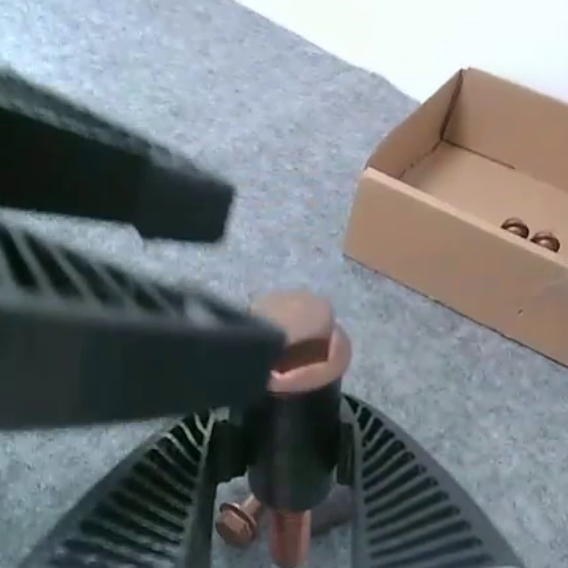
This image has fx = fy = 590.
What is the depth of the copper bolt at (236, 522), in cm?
23.6
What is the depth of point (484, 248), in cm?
33.8
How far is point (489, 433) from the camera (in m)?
0.322
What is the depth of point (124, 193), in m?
0.103
